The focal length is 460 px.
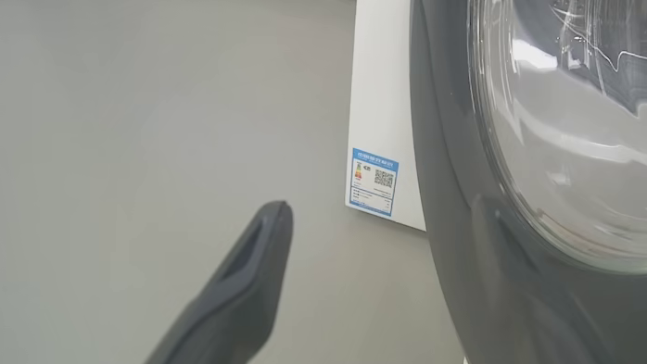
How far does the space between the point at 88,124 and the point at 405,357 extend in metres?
0.621

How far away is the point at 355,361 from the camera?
528 mm

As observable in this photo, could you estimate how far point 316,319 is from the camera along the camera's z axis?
564 mm

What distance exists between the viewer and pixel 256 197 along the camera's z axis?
2.287ft

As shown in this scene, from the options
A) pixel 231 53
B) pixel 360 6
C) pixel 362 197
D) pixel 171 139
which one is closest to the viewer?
pixel 360 6

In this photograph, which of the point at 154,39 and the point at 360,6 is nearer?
the point at 360,6

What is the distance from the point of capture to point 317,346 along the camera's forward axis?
53.9cm

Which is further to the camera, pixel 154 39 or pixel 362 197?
pixel 154 39

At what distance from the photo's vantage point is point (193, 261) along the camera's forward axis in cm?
62.0

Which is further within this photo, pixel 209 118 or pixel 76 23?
pixel 76 23

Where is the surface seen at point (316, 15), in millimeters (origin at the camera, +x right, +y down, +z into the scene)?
(-20, -424, 1159)

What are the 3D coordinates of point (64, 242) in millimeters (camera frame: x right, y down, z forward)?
(-321, 73, 639)

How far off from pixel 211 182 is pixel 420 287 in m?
0.341

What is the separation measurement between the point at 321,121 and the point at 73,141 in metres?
0.388

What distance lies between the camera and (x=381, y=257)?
62.3cm

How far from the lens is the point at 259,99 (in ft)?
2.878

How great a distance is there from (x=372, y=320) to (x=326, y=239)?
5.11 inches

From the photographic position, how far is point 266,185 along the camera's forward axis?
0.715 metres

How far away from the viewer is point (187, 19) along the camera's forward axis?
3.589ft

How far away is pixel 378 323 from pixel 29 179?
1.752 ft

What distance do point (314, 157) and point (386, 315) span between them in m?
0.291

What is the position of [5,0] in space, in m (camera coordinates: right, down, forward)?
(-0.734, -0.422, 1.122)

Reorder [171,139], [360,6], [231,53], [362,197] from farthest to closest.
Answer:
[231,53], [171,139], [362,197], [360,6]
